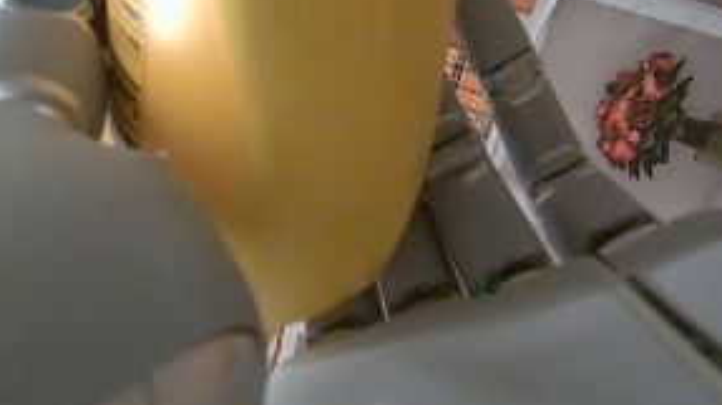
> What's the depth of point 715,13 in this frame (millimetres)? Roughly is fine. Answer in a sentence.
That's 432 mm.
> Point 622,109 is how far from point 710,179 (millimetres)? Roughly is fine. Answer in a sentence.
I'd say 86 mm.
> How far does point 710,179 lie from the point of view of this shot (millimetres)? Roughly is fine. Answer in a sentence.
The depth is 467 mm.
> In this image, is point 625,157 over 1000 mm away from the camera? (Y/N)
N
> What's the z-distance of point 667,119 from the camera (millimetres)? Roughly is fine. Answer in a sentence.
It's roughly 463 mm from the lens.
